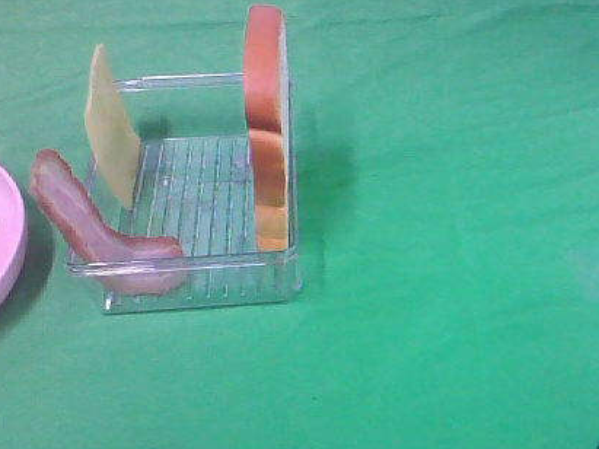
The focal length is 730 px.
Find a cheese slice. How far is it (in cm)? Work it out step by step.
Position in the image: (112, 137)
Opposite edges: (90, 64), (134, 201)
Apparent size = √((134 − 90)² + (201 − 64)²) = 144 px
Physical size ≈ 9.5 cm
Depth = focal length × physical size / apparent size = 730 × 9.5 / 144 = 48.2 cm
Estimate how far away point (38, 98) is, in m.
0.598
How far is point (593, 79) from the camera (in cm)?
62.2
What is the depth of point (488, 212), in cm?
51.8
